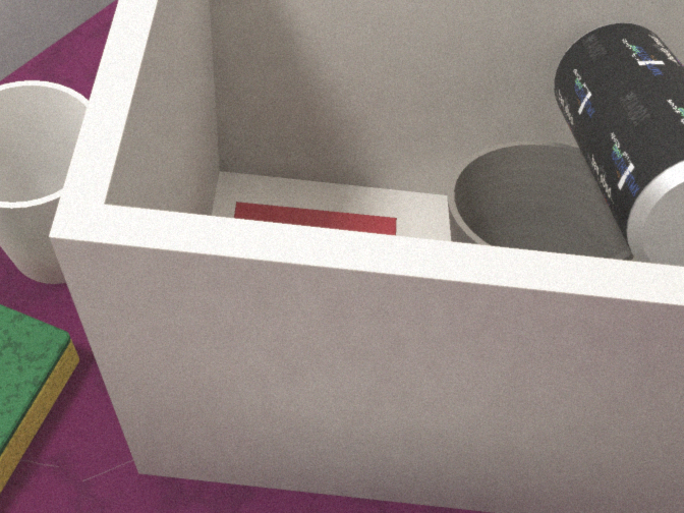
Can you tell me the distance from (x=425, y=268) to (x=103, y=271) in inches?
3.74

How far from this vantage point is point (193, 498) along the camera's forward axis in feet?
1.399

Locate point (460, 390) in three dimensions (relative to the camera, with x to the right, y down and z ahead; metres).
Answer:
(0.042, 0.047, 0.311)

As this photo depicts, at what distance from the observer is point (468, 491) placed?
1.344ft

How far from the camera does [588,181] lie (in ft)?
1.344

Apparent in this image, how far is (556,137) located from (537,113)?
0.076 feet

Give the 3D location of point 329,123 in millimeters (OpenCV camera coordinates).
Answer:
(-7, -73, 481)

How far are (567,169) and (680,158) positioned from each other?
11.4cm

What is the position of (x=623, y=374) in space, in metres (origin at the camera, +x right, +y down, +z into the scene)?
(0.092, 0.038, 0.289)

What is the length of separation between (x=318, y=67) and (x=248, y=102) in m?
0.048

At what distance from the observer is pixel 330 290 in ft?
0.842

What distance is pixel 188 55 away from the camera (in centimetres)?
36.9

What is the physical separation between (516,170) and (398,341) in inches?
6.46

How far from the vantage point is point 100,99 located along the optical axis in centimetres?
27.0

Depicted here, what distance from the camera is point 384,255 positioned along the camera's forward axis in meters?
0.249

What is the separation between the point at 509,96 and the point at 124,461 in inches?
10.59

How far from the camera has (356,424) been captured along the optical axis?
1.144 ft

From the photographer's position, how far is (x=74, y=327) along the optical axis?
468 millimetres
